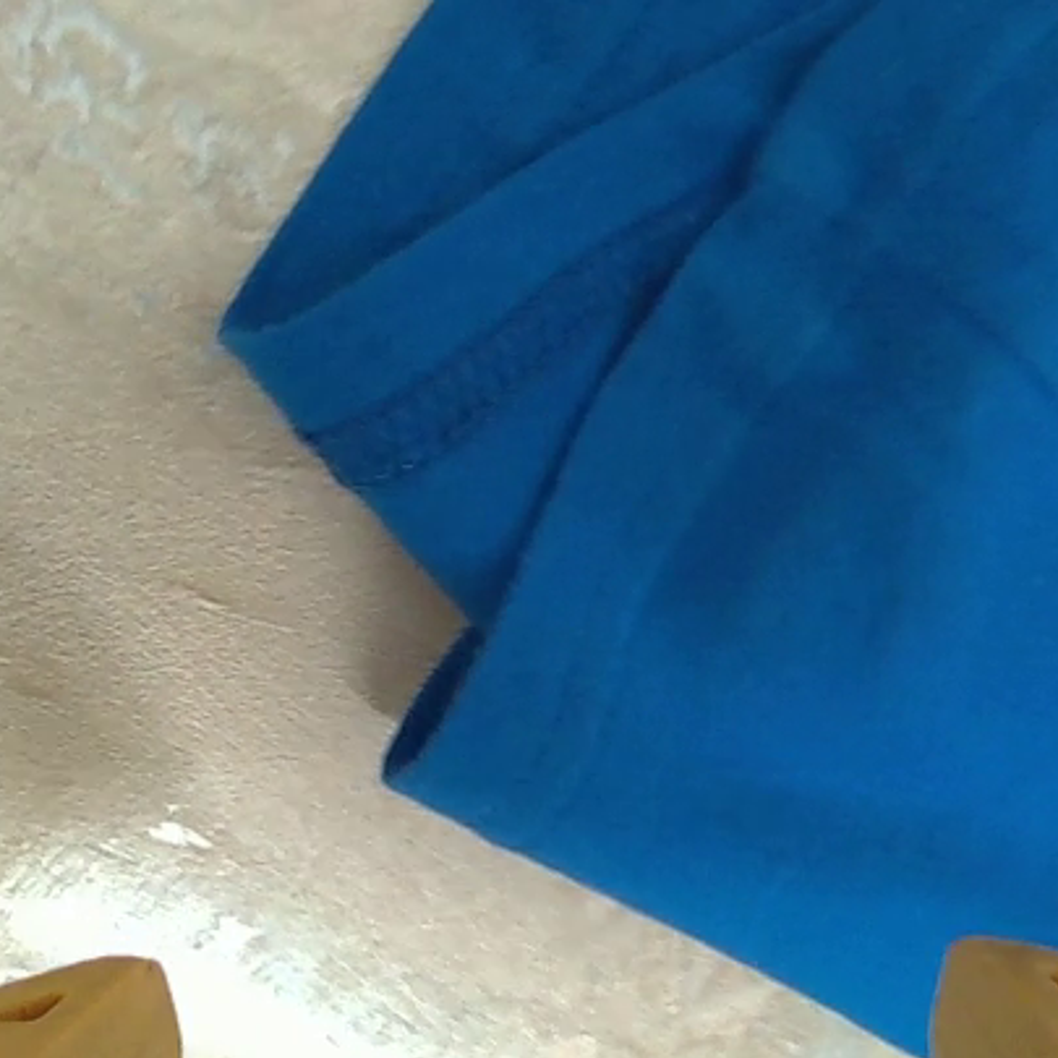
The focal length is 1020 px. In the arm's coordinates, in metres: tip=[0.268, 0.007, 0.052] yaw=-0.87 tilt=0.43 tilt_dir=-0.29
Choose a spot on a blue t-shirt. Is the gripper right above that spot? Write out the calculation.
Blue t-shirt: at (858, 390)
Going straight down, the gripper lands at: (439, 831)
Offset right in the picture ≈ 0.052 m
Offset up in the picture ≈ 0.054 m
Picture right, in the arm's axes = (cos(yaw), sin(yaw)) = (cos(-0.87), sin(-0.87)) = (0.645, -0.764)
Picture up, in the arm's axes = (-sin(yaw), cos(yaw)) = (0.764, 0.645)
Move = offset right × picture right + offset up × picture up = 0.052 × (0.645, -0.764) + 0.054 × (0.764, 0.645) = (0.075, -0.005) m
Target = tip + move = (0.268, 0.007) + (0.075, -0.005) = (0.343, 0.002) m
Distance to move = √(0.075² + (-0.005)²) = 0.075 m
Lined up (within 0.02 m)? 0.075 ≥ 0.02, so no
